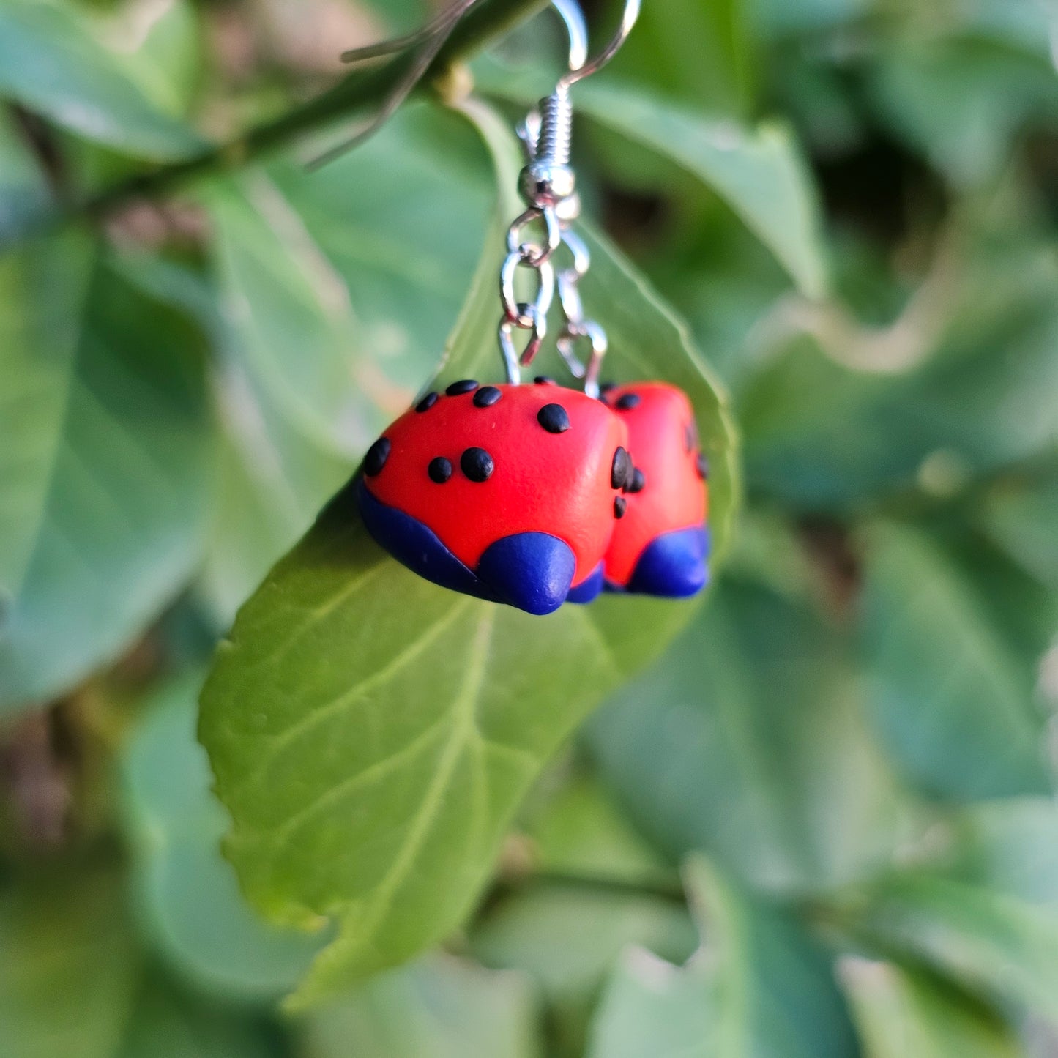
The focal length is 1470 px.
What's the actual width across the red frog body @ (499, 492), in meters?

0.013

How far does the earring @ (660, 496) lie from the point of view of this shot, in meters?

0.081

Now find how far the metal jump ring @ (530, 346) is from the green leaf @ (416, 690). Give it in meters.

0.021

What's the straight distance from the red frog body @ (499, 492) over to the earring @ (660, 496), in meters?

0.011

